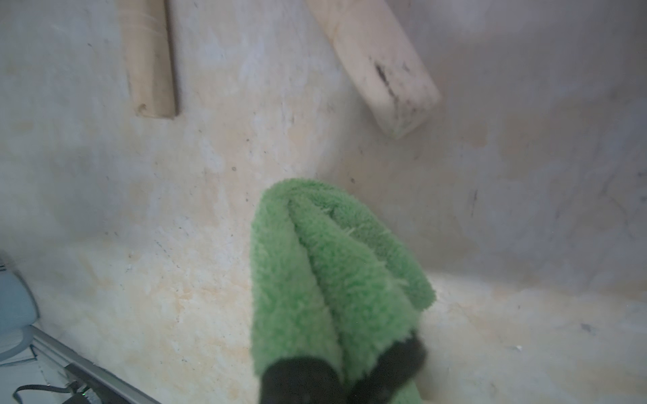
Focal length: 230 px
What's the distance to the spot at pixel (433, 206) from the camera position?
A: 10.4 cm
B: 5.8 cm

A

camera to the spot at pixel (142, 311) distance pls
A: 44.4 cm
B: 24.7 cm

B

Determine whether the spot at pixel (135, 41) or the spot at pixel (68, 157) is closer to the camera.
A: the spot at pixel (68, 157)
B: the spot at pixel (135, 41)

B

Measure the spot at pixel (229, 308) to the spot at pixel (68, 157), straight line.
A: 97.6 cm
B: 21.8 cm
C: 46.1 cm

B

How far back from the lens is the spot at pixel (210, 31)?
A: 7.1 cm
B: 12.6 cm

B

